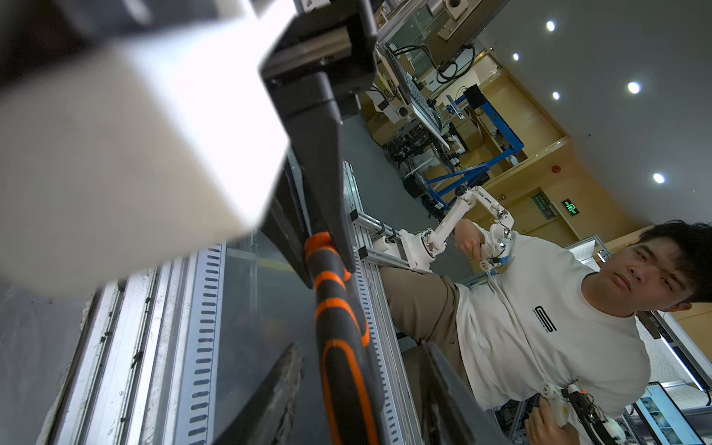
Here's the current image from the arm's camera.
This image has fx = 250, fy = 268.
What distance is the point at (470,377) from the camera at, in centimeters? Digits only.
78.6
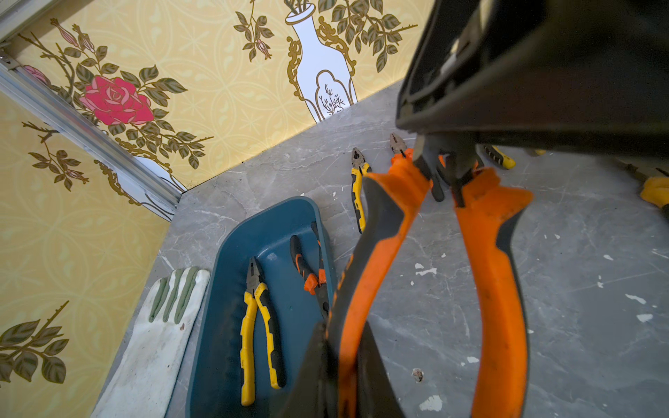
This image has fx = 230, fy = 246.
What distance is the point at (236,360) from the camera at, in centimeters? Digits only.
28.3
